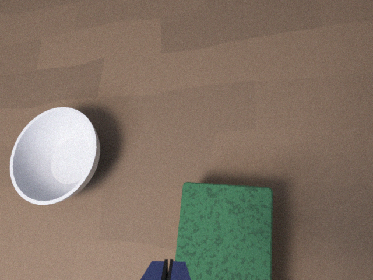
- Tell me how to nudge the arm so it's aiming right at the bowl at (55,156).
- Translate 0.130 m left and 0.000 m up.
- Does aligning the hand with the sponge at (225,231) involve moving right? Write 1 for yes and 0 for no.
- 1
- Would the gripper still be short of the sponge at (225,231) after advancing 0.06 m in the direction it points? Write 1 for yes and 0 for no.
- 1
- How far in the gripper's pointing direction does the bowl at (55,156) lie beyond the fingertips?
- I'd say 0.169 m.
